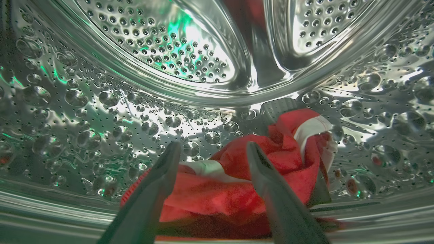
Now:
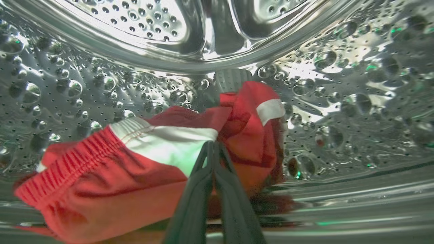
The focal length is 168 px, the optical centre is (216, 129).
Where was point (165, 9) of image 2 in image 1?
[217, 59]
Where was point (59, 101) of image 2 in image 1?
[144, 139]
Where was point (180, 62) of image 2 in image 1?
[229, 97]
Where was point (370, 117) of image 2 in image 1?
[425, 133]
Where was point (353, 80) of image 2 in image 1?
[401, 100]
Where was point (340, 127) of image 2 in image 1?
[396, 145]
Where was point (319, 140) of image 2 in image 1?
[376, 159]
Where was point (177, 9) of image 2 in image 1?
[226, 57]
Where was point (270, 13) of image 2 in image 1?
[307, 47]
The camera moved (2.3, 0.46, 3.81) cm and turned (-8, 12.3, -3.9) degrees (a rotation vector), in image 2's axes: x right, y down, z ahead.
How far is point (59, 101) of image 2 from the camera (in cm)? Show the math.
Match in image 1: (144, 139)
Lens distortion: too large to triangulate
Estimated depth: about 19.5 cm
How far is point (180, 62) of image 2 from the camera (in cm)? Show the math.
Match in image 1: (229, 97)
Lens distortion: small
Without the rotation = (229, 97) rotated by (8, -12.3, 3.9) degrees = (196, 71)
Shift in x = 196 - 180 = 16 px
Pixels from centre = 196 - 216 = -20 px
Depth = (focal length * move right - pixels from centre * move ahead) / shift = (168 * 2.3 - (-20) * 3.81) / 16 = (386.4 - (-76.2)) / 16 = 462.6 / 16 = 28.9 cm
